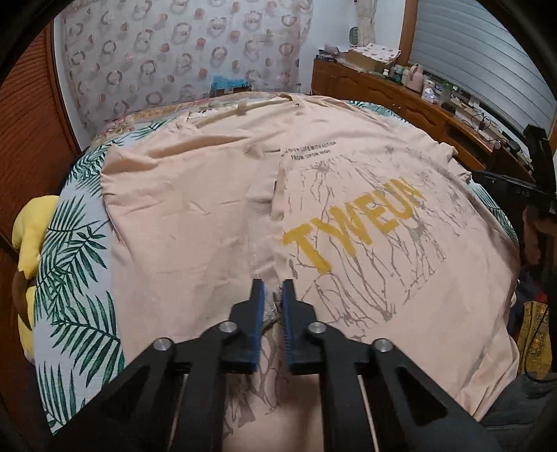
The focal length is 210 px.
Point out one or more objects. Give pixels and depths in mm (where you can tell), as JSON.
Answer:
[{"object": "peach T-shirt", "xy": [195, 209], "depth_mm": 164}, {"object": "yellow plush toy", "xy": [28, 236]}, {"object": "palm-leaf sheet", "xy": [77, 278]}]

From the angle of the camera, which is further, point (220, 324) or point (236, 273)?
point (236, 273)

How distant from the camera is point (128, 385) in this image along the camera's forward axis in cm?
4.3

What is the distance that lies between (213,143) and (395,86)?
153.1 cm

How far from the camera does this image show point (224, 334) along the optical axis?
0.071 m

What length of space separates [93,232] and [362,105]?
20.61 inches

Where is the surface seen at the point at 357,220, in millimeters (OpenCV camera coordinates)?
(70, -12, 170)

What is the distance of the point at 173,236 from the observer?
14.7cm

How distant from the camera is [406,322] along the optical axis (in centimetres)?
11.8

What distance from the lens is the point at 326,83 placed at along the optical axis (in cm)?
159.8

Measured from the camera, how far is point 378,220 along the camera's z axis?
0.173 m

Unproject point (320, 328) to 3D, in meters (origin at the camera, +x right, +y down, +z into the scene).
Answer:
(0.018, 0.035, 0.075)

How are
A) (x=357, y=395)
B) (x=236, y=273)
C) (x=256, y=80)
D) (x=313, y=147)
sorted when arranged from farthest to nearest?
(x=256, y=80) > (x=313, y=147) > (x=236, y=273) > (x=357, y=395)

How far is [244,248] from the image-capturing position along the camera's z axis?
0.145 metres

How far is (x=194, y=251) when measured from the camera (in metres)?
0.141

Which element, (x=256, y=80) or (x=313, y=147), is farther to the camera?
(x=256, y=80)

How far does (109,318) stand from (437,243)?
274 mm

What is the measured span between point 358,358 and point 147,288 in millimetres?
127
